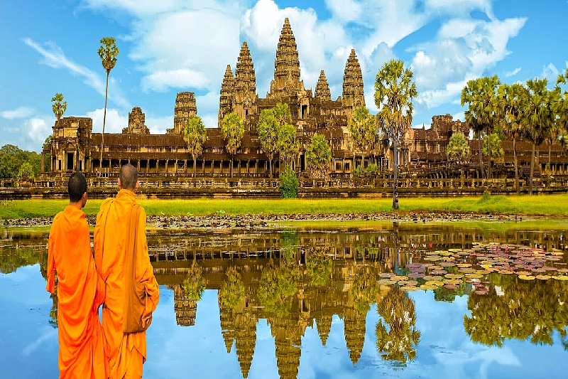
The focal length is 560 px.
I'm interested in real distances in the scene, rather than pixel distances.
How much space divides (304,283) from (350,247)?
239 inches

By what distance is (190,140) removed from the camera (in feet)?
253

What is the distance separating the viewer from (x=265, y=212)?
33906mm

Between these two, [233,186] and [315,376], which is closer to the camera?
[315,376]

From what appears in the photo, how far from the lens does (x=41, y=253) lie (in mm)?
16234

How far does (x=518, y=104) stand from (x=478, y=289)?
45643 millimetres

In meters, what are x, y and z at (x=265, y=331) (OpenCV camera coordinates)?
(-0.27, 2.10, 8.25)

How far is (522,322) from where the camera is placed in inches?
334

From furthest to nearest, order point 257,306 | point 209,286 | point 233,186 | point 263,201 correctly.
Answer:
point 233,186
point 263,201
point 209,286
point 257,306

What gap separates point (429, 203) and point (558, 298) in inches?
1157

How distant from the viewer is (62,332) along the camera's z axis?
5371mm

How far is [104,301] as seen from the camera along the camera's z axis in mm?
5637

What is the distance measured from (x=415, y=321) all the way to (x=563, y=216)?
24.7m

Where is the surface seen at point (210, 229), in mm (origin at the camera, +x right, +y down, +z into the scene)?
(-3139, 1698, 23797)

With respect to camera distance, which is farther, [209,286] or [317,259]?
[317,259]

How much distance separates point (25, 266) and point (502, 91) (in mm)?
48515

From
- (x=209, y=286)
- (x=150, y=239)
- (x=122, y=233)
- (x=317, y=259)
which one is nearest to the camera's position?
(x=122, y=233)

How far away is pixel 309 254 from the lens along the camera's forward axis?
616 inches

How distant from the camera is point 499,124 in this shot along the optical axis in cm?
5378

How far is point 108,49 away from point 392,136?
3365 cm

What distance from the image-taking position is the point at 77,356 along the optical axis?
5.32 m

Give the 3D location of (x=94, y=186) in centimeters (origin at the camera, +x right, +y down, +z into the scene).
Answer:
(-1629, -24, 4797)
